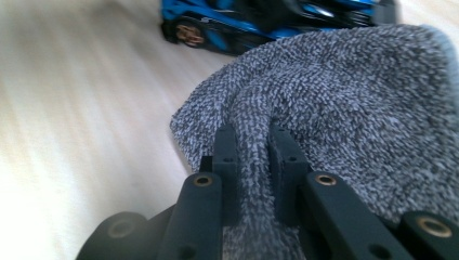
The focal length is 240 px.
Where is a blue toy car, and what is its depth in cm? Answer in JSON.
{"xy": [226, 26], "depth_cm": 14.8}
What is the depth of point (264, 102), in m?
0.106
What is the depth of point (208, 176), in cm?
7.1
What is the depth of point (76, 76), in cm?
15.5
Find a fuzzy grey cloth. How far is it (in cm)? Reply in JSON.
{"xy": [354, 87], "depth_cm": 10.7}
